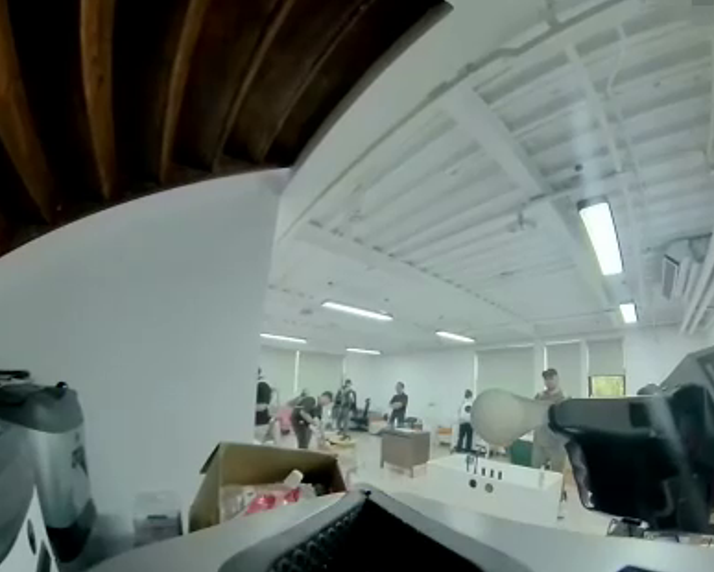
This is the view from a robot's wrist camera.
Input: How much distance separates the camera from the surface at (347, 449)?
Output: roughly 4.21 m
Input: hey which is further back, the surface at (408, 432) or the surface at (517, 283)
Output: the surface at (408, 432)
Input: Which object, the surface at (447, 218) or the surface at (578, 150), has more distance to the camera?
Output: the surface at (447, 218)
